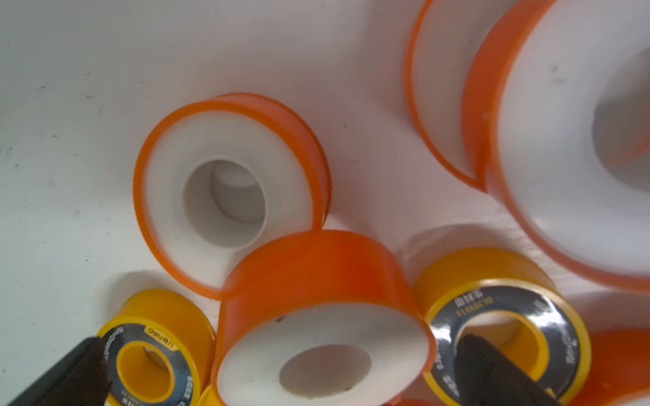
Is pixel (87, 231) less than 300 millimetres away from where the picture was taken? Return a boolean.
true

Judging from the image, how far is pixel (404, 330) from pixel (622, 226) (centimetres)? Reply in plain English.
As the crow flies, pixel (404, 330) to pixel (622, 226) is 5.9 centimetres.

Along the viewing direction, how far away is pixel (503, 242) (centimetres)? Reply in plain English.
Relative to the camera, pixel (503, 242) sits at a depth of 13.9 centimetres.

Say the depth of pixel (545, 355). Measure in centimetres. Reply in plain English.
Relative to the camera, pixel (545, 355) sits at a depth of 13.2 centimetres.

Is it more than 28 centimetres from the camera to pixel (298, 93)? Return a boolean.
false

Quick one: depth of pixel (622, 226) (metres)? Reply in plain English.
The z-distance from the camera to pixel (622, 226) is 0.085 metres.

